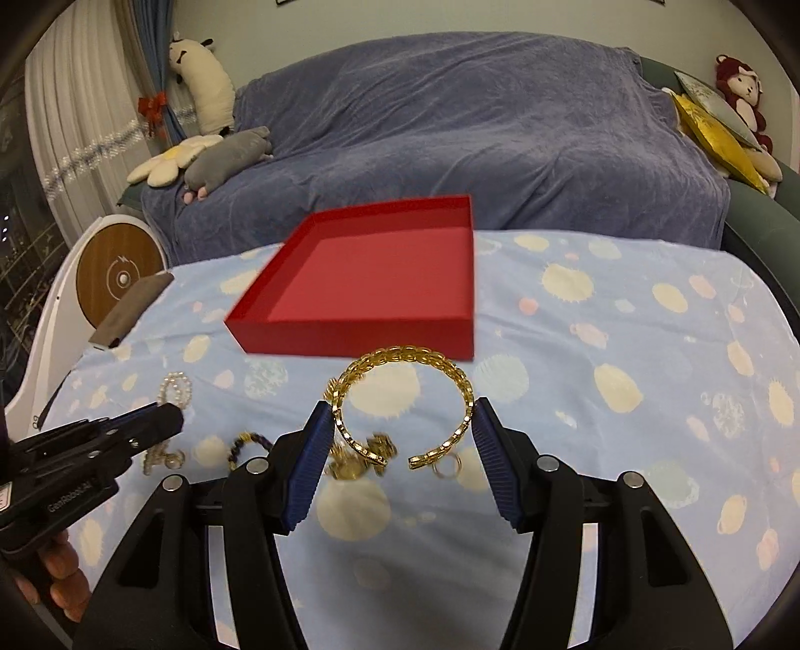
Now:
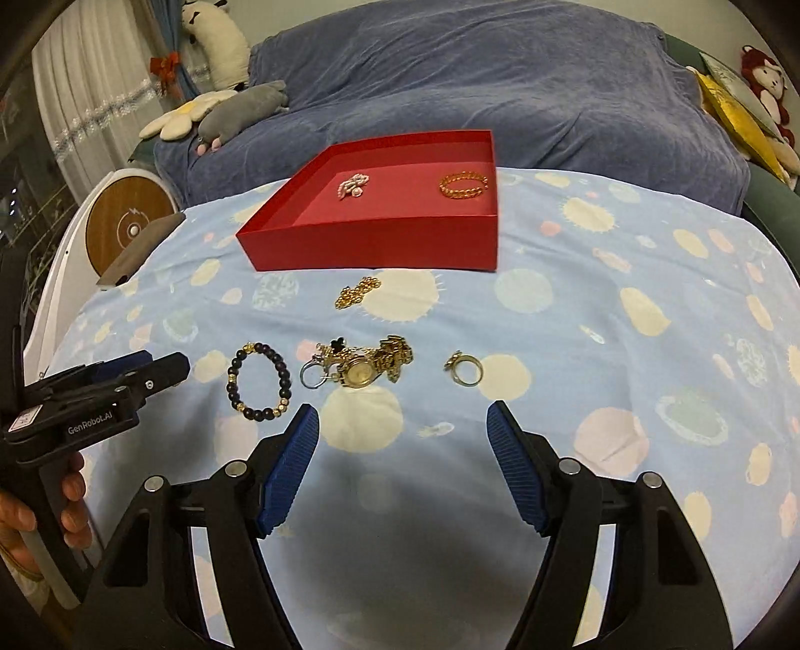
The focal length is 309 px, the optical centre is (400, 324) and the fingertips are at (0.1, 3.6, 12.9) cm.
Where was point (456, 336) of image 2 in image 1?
[436, 430]
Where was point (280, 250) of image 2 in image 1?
[267, 337]
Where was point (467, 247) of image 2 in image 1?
[446, 336]
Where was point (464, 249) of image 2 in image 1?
[443, 339]
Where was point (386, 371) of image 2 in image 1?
[373, 465]
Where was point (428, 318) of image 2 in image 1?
[410, 413]
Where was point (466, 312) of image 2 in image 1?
[446, 406]
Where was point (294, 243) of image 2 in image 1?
[279, 333]
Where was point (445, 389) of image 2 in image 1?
[426, 483]
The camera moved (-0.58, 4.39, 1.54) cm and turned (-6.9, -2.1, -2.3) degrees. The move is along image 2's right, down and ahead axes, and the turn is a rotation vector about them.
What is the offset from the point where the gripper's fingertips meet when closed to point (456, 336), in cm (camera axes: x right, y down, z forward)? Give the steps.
In image 1: (436, 430)
Lens distortion: too large to triangulate
Depth ~ 20.3 cm
Right of the camera = (x - centre x) * depth / focal length = (456 - 400) * 20.3 / 309 = 3.7 cm
Down from the camera = (y - centre y) * depth / focal length = (336 - 324) * 20.3 / 309 = 0.8 cm
From the fingertips = (right, down, depth) - fingertips = (3.7, 0.8, 20.3) - (0.1, 3.6, 12.9) = (3.6, -2.8, 7.4) cm
Between the fingers? no
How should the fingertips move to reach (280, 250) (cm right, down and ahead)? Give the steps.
In image 1: (267, 337)
Lens distortion: too large to triangulate
Depth ~ 26.4 cm
Right of the camera ~ -11.0 cm
Down from the camera ~ -6.8 cm
From the fingertips = (right, down, depth) - fingertips = (-11.0, -6.8, 26.4) - (0.1, 3.6, 12.9) = (-11.1, -10.4, 13.5) cm
Between the fingers? no
